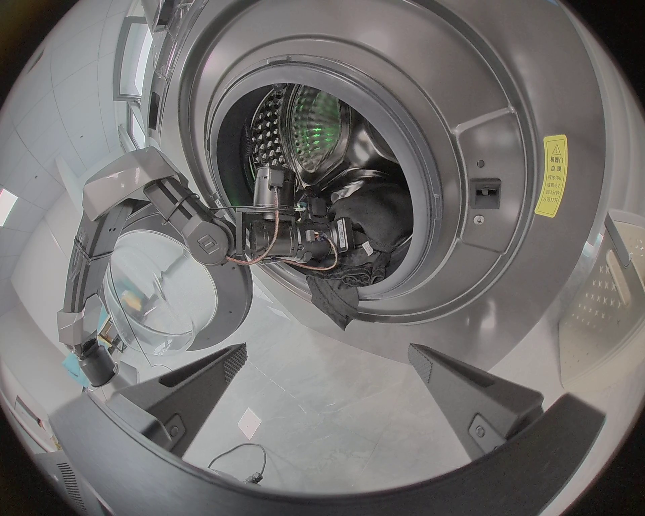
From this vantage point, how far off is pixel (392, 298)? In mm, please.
230 mm.
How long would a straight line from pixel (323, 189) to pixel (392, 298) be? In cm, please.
40.2 cm.
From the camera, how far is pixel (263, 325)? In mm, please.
779 mm.
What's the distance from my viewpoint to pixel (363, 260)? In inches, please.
11.0 in.
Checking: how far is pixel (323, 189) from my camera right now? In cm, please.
51.6 cm.
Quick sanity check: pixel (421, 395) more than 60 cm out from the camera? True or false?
False.
